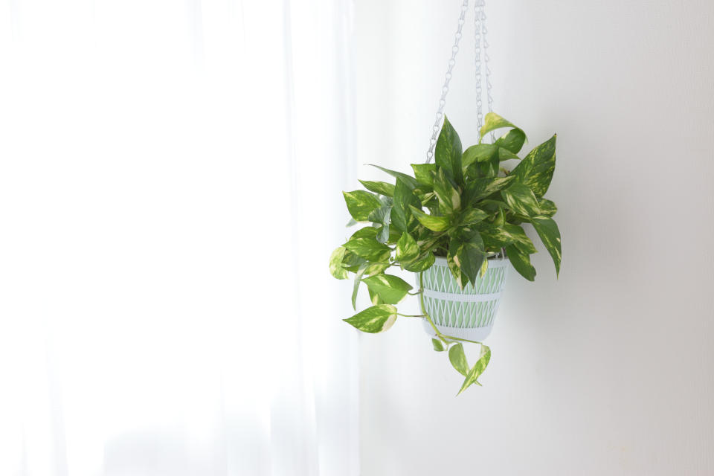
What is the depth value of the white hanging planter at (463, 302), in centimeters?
131.0 centimeters or so.

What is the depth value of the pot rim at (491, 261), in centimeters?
130.2 centimeters or so.

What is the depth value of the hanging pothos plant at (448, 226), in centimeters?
125.0 centimeters or so.

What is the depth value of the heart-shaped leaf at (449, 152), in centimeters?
126.2 centimeters or so.

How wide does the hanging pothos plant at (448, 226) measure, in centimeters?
Just about 42.3 centimeters.

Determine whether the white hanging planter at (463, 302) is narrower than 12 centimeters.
no

